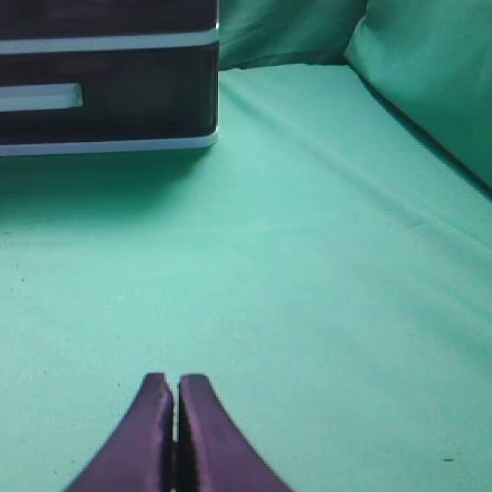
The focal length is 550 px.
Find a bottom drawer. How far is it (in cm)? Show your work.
Position in the image: (130, 100)
Edges: (29, 55), (33, 154)
Apparent size = √((33 − 29)² + (154 − 55)²) = 99 px
Real size ≈ 8.3 cm
Distance = focal length × real size / apparent size = 550 × 8.3 / 99 = 46.1 cm
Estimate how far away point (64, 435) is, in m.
0.259
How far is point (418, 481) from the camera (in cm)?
23.1
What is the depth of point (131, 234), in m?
0.386
